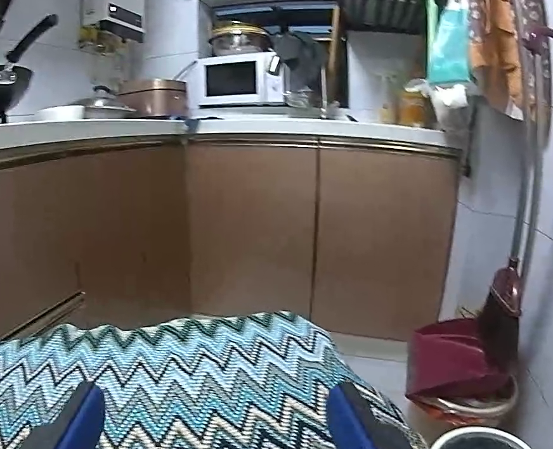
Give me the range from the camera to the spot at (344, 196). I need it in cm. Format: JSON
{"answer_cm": 122.7}
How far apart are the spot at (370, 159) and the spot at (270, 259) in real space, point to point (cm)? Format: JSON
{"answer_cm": 47.5}
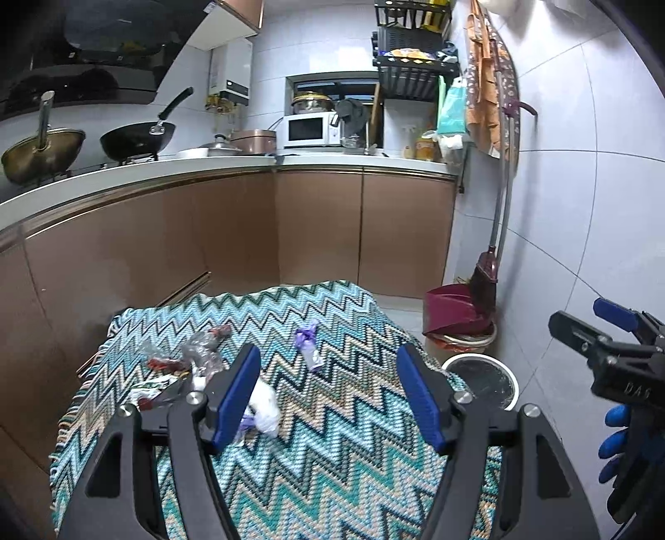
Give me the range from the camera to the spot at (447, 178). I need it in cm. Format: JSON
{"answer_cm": 103.9}
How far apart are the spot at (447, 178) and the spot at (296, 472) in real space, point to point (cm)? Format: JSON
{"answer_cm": 122.1}
